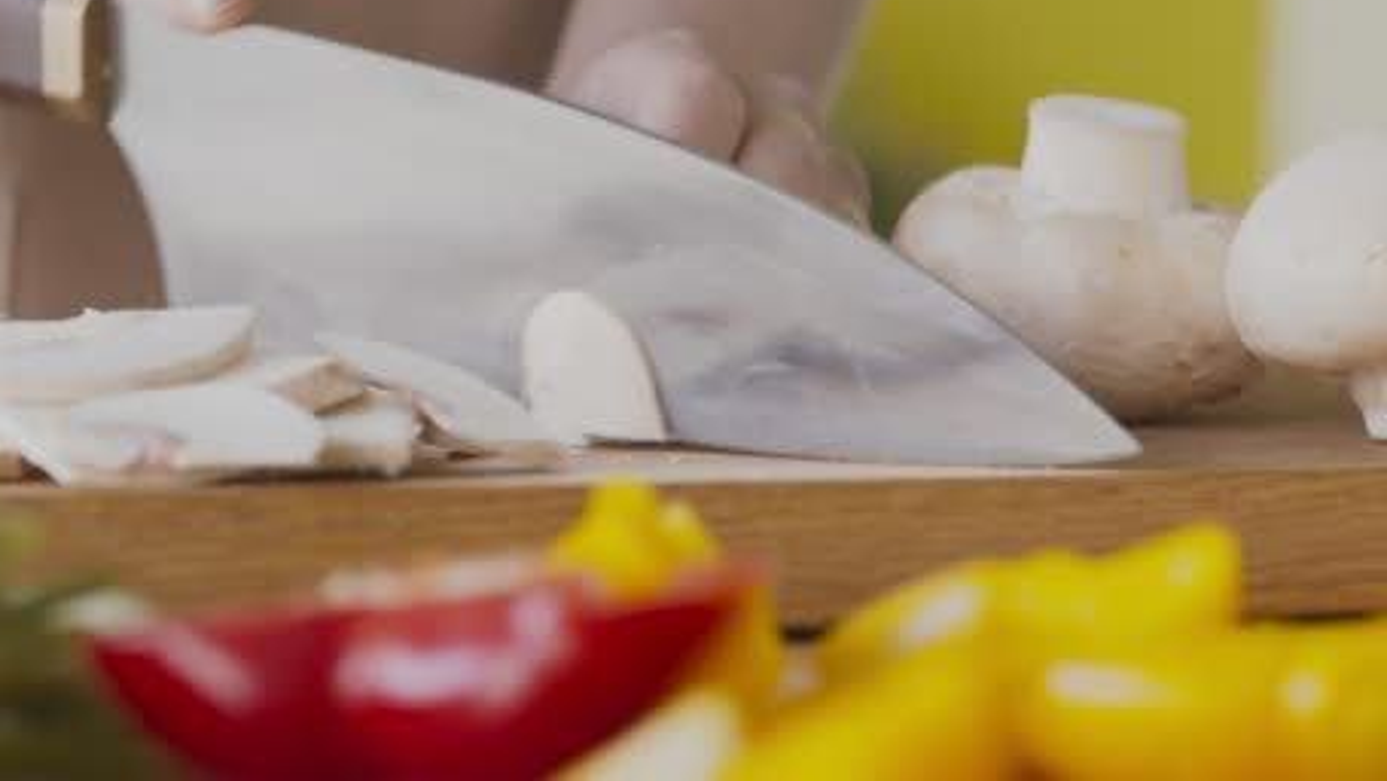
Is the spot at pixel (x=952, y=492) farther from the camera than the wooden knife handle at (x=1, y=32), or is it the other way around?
the wooden knife handle at (x=1, y=32)
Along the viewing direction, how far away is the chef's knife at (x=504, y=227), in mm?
roughly 884 mm
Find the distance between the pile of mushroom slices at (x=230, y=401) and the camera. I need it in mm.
roughly 788 mm
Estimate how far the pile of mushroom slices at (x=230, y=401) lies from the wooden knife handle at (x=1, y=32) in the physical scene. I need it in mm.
roughly 143 mm
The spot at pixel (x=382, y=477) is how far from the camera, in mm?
roughly 780 mm
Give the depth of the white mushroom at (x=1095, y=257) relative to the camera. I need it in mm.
roughly 869 mm
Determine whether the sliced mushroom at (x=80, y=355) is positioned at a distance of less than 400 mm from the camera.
no
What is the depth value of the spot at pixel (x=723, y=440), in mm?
roughly 846 mm
